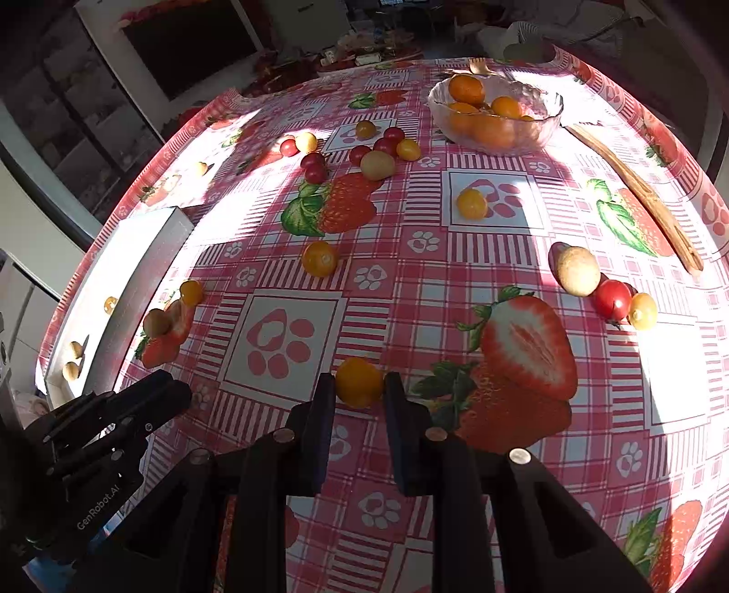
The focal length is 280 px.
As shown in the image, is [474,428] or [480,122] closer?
[474,428]

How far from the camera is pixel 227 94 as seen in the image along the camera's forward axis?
482 mm

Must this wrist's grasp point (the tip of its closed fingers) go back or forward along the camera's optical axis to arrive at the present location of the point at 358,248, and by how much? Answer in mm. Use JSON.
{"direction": "forward", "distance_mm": 48}

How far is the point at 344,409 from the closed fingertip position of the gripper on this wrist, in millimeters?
13

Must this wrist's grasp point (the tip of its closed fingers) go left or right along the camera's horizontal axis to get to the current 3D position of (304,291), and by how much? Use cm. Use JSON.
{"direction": "left", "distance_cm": 3.4}

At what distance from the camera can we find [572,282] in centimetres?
11.1

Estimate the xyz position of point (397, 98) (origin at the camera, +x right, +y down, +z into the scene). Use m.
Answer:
(0.055, -0.291, 0.300)

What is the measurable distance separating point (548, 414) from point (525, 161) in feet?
0.650

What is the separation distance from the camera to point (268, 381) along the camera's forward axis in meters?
0.149

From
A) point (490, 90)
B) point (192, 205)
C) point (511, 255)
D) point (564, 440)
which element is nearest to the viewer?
point (564, 440)

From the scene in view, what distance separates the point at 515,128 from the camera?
145 mm

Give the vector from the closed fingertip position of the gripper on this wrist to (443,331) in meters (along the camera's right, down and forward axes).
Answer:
(0.042, -0.027, 0.006)

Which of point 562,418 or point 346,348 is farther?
point 346,348

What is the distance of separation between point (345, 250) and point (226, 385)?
0.115m

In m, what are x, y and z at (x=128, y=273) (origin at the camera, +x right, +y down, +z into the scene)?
(-0.294, -0.049, 0.269)

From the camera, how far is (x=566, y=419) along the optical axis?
9.5 centimetres

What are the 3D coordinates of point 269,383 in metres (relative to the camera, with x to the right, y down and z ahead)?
(-0.049, 0.040, 0.148)

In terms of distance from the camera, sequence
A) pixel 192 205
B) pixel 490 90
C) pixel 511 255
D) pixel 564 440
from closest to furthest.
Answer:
pixel 564 440 → pixel 511 255 → pixel 490 90 → pixel 192 205

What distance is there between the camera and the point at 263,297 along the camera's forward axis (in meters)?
0.180

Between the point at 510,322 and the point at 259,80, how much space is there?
12.070 feet

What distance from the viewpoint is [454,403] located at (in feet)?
0.384

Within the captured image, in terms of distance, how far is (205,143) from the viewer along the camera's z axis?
442mm

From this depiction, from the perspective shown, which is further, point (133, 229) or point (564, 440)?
point (133, 229)

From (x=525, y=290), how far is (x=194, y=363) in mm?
214

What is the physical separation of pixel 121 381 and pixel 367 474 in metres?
0.240

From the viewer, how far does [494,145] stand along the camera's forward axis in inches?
6.79

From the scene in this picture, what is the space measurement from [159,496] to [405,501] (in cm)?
9.8
